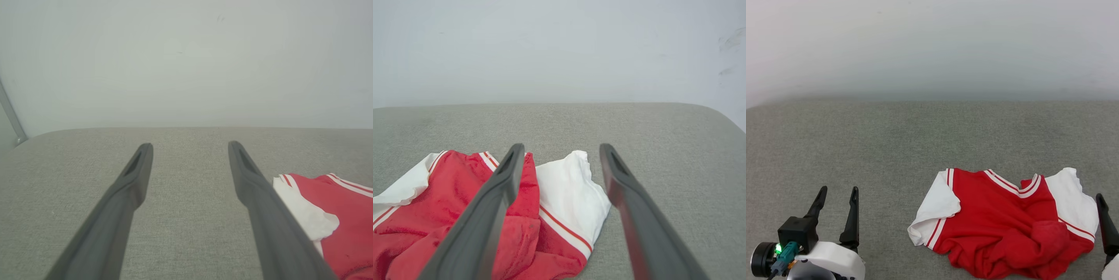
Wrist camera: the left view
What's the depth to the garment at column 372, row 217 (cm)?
about 21.1 centimeters
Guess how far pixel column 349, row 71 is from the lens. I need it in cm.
about 56.6 centimeters
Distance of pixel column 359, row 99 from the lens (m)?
about 0.613 meters
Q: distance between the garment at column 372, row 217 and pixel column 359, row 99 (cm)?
about 60.7 centimeters
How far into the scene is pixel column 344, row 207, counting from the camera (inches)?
about 9.1 inches
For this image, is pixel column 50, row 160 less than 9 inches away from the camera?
no
